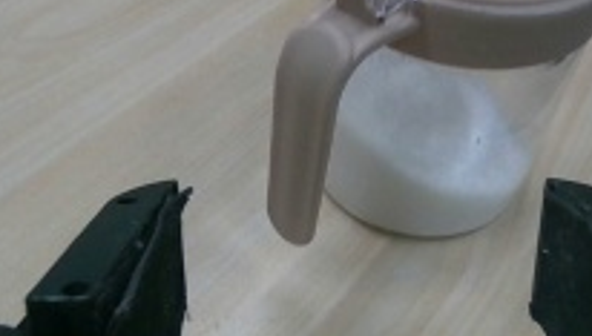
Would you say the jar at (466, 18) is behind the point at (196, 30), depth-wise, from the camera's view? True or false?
False
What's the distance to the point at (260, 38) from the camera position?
28.4 centimetres
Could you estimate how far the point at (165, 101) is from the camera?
25.4 centimetres
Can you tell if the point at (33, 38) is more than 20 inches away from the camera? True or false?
False
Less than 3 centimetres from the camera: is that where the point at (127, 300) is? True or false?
False
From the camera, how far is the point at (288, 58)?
14.4 centimetres
